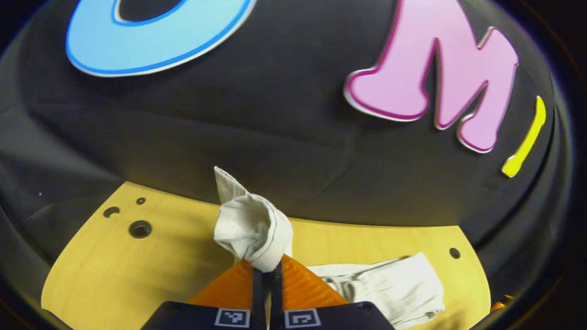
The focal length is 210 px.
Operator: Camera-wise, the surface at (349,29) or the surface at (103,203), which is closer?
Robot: the surface at (349,29)
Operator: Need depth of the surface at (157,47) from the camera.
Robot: 14 cm
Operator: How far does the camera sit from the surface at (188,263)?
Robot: 28 cm
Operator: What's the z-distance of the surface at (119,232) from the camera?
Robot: 27 cm
